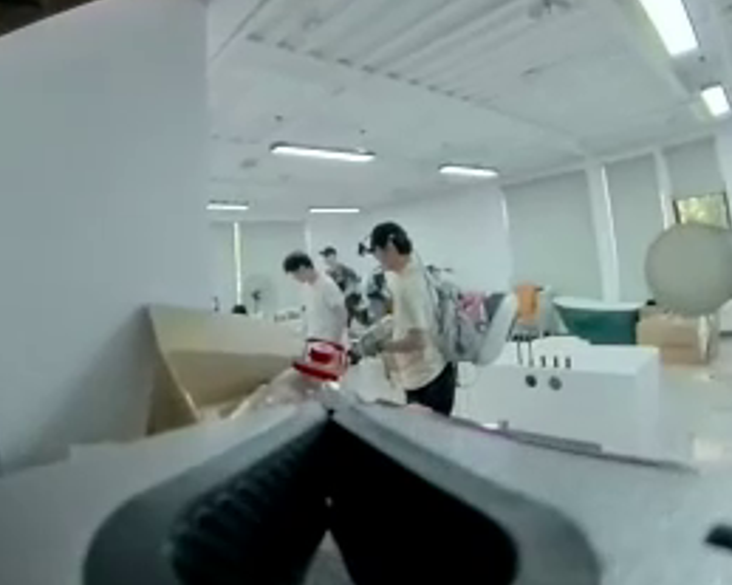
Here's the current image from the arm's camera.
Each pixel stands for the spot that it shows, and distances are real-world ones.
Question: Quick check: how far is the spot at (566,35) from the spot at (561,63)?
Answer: 0.461 m.

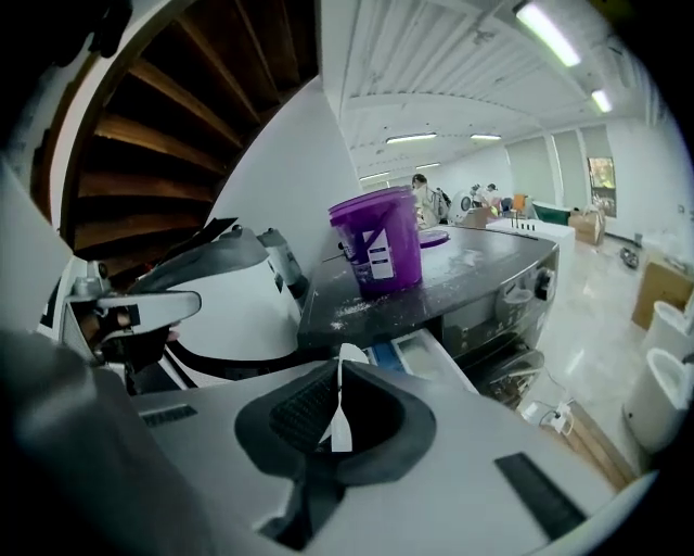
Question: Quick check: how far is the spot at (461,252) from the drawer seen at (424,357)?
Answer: 0.263 m.

